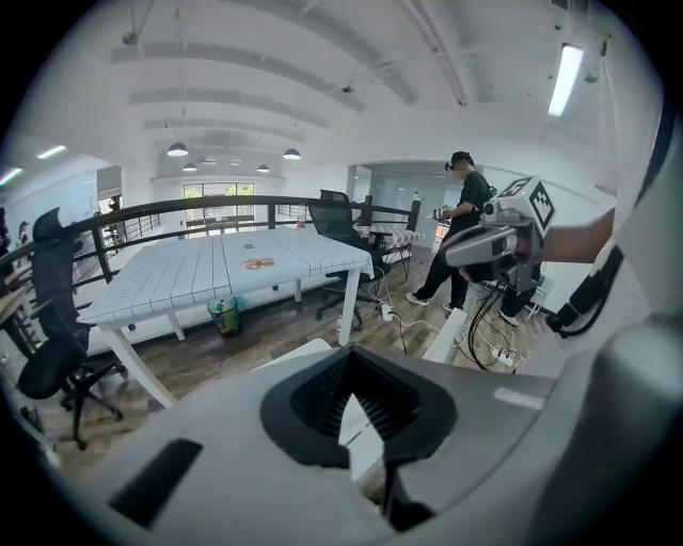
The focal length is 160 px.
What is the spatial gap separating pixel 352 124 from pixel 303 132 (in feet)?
5.690

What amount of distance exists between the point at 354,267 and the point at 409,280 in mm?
1892

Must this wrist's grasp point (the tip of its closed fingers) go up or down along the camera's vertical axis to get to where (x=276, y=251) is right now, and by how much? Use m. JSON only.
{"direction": "up", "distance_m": 0.153}

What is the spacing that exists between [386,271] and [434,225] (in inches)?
130.15

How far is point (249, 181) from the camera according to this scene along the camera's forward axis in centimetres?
489.1

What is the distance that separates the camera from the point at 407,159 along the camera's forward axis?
3.053m

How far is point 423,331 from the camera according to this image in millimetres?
1421

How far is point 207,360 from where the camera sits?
0.833 metres

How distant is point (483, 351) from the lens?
1.166 meters

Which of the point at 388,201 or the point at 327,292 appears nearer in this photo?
the point at 327,292

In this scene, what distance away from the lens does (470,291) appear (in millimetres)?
2294

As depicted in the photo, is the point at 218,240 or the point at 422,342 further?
the point at 422,342

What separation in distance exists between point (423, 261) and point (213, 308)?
373.8 cm

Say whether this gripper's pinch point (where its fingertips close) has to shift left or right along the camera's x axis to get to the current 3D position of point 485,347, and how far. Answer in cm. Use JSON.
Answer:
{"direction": "right", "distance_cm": 137.4}

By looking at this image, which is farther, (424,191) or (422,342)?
(424,191)

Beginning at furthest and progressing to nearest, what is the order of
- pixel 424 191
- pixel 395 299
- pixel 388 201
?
pixel 388 201 → pixel 424 191 → pixel 395 299

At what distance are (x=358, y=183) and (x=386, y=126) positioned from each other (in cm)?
193.6

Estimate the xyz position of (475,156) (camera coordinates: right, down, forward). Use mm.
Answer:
(2400, -2136, 2111)

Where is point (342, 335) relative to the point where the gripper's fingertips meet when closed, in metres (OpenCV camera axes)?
(-0.035, 0.429, 1.051)

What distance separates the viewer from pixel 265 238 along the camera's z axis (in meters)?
0.958

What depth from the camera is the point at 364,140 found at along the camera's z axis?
349.4cm

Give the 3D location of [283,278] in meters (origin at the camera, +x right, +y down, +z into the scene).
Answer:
(-0.233, 0.029, 0.581)

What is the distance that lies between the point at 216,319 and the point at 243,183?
19.211 feet

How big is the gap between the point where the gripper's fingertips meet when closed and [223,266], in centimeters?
65.2

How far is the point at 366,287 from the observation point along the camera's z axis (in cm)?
212.7

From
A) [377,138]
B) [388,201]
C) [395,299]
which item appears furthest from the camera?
[388,201]

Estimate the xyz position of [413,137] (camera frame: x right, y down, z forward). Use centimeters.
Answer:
(148.1, -294.2, 276.3)
